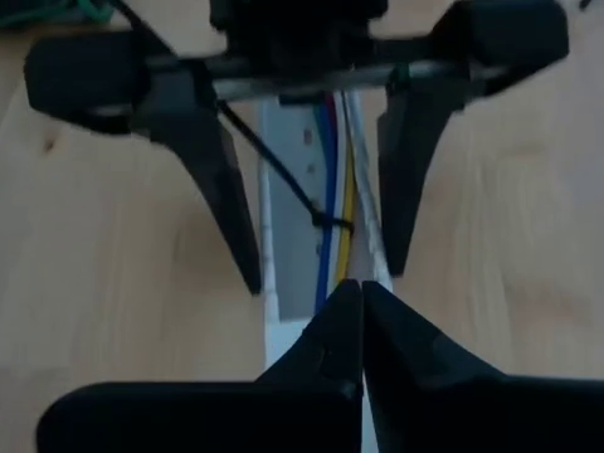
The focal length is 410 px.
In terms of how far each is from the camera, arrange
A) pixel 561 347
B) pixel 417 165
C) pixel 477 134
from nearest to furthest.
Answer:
pixel 417 165
pixel 561 347
pixel 477 134

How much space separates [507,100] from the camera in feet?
0.838

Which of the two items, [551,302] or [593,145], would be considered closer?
[551,302]

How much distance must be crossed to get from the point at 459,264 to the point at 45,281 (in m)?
0.217

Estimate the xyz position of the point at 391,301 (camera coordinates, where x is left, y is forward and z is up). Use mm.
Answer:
(-20, 89, -16)

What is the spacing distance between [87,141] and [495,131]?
0.827 ft

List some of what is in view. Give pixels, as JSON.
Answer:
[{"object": "thin black strand", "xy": [325, 219]}]

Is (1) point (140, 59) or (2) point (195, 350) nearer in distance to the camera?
(1) point (140, 59)

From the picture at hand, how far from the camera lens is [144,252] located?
22.4cm

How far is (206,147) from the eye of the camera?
150mm

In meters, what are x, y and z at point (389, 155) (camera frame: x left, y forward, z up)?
(-0.035, 0.164, 0.029)

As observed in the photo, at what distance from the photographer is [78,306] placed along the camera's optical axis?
212mm

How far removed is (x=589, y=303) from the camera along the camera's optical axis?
197mm

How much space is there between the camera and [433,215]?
0.223 m

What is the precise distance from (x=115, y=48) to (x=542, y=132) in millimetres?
233

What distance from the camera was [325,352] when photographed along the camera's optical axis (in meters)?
0.067

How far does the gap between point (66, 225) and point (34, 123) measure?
8.5 cm

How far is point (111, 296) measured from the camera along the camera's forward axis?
0.700 feet
